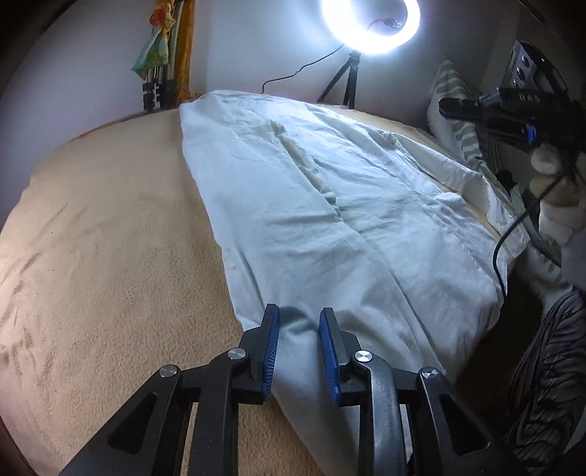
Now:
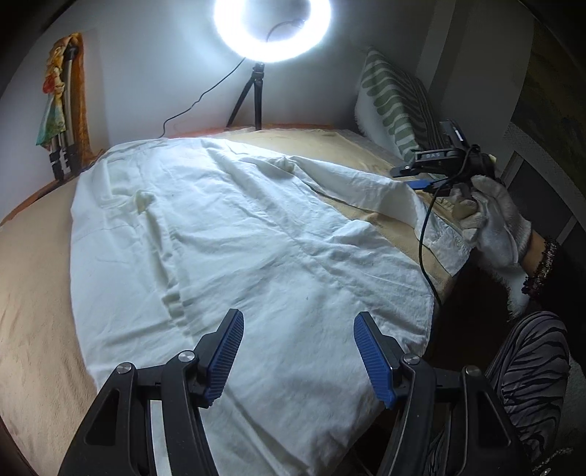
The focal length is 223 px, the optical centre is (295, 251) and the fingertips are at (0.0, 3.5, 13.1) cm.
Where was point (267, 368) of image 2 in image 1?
[423, 267]
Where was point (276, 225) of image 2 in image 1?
[397, 177]
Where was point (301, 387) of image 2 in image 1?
[446, 288]
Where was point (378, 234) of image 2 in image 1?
[466, 206]
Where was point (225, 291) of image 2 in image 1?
[373, 208]
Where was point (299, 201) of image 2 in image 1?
[405, 168]
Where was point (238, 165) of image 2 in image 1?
[353, 127]
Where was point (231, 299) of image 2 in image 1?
[379, 215]
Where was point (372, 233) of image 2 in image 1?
[462, 204]
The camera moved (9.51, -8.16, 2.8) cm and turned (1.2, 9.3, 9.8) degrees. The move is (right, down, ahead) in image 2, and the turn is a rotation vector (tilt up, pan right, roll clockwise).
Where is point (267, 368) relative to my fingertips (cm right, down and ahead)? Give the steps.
In image 1: (423, 267)
Lens distortion: too large to triangulate
Depth ~ 14.3 cm
Right of the camera ~ -2.0 cm
Down from the camera ~ 8.4 cm
From the fingertips = (right, down, depth) - fingertips = (-2.0, 8.4, 14.3) - (0.0, 3.5, 13.1) = (-2.0, 4.9, 1.2) cm
If I closed now, would that point be between the fingertips? no
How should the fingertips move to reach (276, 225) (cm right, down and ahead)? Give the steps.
In image 1: (397, 177)
Lens distortion: too large to triangulate
Depth ~ 25.7 cm
Right of the camera = (x - centre x) * depth / focal length = (276 - 295) * 25.7 / 223 = -2.2 cm
Down from the camera = (y - centre y) * depth / focal length = (225 - 251) * 25.7 / 223 = -3.0 cm
From the fingertips = (right, down, depth) - fingertips = (-2.2, -3.0, 25.7) - (0.0, 3.5, 13.1) = (-2.2, -6.5, 12.6) cm
If I closed now, would that point be between the fingertips? no
